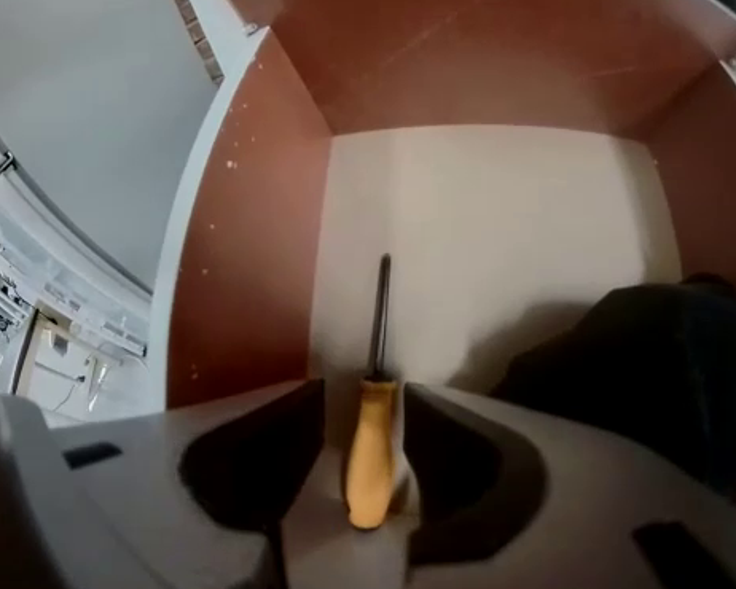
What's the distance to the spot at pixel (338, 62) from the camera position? Approximately 10.6 centimeters.
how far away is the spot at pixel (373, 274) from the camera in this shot Approximately 16.1 centimeters.
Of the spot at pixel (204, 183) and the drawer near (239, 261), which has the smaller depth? The spot at pixel (204, 183).
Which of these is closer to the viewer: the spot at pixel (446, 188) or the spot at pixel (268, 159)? The spot at pixel (268, 159).
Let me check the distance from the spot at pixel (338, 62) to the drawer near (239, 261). Approximately 13.0 centimeters.
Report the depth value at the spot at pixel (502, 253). Approximately 13.9 centimeters.
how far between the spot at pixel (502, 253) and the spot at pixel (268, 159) Approximately 14.8 centimeters.
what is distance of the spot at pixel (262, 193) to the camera Approximately 10.7 centimeters.
